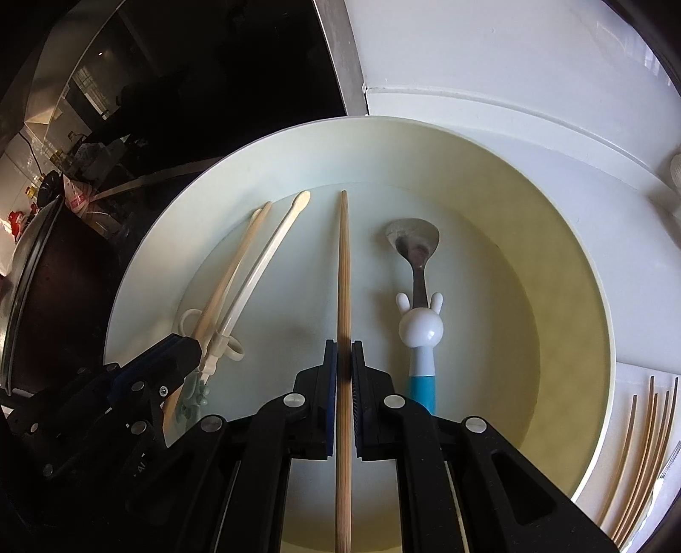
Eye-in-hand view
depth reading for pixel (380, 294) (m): 0.16
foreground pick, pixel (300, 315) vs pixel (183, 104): pixel (300, 315)
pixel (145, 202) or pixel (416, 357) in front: pixel (416, 357)
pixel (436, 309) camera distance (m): 0.13
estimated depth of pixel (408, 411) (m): 0.07
